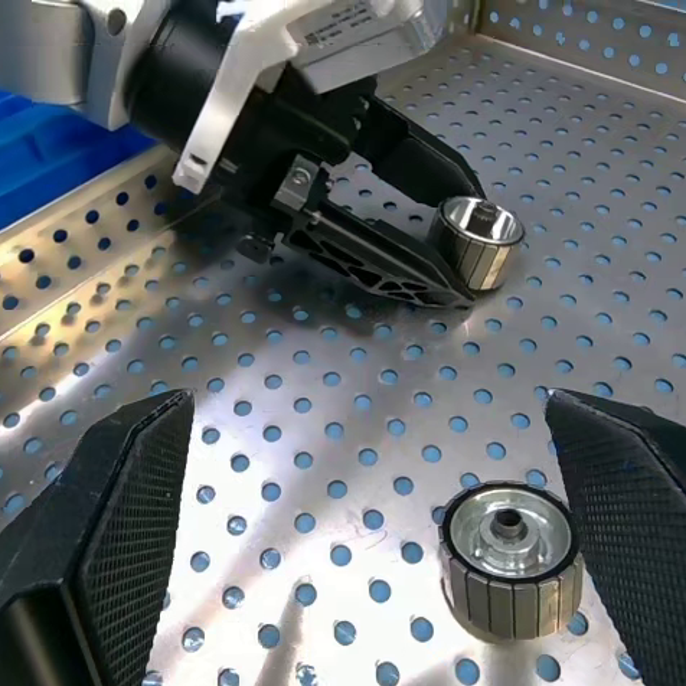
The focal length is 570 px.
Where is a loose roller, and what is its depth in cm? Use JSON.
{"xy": [512, 575], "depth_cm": 14.4}
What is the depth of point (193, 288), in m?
0.234
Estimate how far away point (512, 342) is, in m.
0.211
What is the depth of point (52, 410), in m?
0.202
